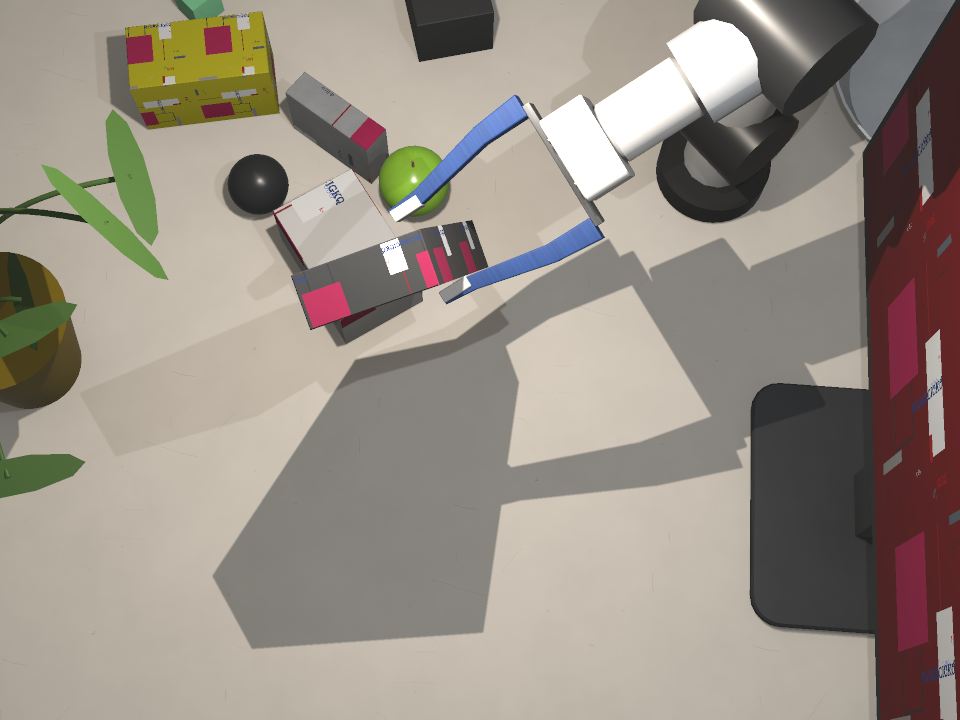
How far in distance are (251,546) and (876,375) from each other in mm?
554

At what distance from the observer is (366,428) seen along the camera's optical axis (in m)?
1.185

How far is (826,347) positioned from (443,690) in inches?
18.50

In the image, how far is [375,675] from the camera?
3.656 ft

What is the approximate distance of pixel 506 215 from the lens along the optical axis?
1.255 meters

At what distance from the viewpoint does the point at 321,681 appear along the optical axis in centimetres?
111.2

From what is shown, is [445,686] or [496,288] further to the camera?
[496,288]

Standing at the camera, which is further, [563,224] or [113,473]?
[563,224]

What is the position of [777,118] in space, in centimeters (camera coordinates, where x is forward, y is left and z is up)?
(112.6, -25.6, 20.8)

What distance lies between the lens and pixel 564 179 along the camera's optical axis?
4.160 feet

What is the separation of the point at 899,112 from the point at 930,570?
38.4 centimetres

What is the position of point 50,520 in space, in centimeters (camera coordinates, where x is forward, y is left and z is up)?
(115.4, 37.9, -14.2)

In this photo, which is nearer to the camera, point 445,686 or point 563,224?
point 445,686

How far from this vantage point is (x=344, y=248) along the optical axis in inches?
46.16

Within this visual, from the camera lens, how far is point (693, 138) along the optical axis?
1.160 m

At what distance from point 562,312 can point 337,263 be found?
1.367 ft

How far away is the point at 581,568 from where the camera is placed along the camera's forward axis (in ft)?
3.760
